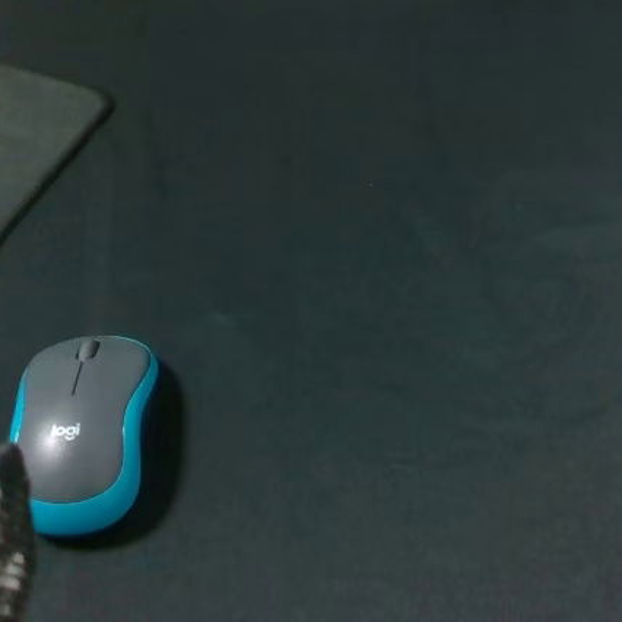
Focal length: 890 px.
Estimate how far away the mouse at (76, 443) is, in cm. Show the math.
Actual size ≈ 8.9 cm
Endpoints: (62, 536), (94, 335)
Apparent size = sqrt((94 - 62)^2 + (536 - 335)^2) = 204 px
Distance from the camera = focal length * actual size / apparent size = 890 * 8.9 / 204 = 38.8 cm
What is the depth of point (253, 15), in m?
0.613
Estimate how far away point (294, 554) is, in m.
0.368
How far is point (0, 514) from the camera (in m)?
0.109
